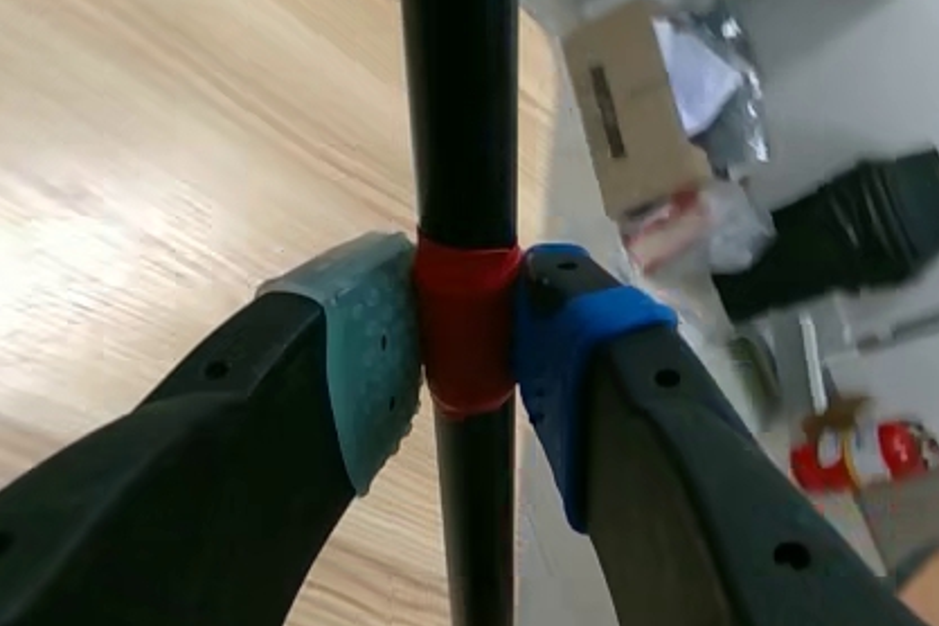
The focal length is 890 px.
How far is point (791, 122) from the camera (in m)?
2.44
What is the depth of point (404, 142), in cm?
50.2
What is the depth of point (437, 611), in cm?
40.6
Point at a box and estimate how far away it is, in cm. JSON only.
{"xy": [642, 156], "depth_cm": 210.5}
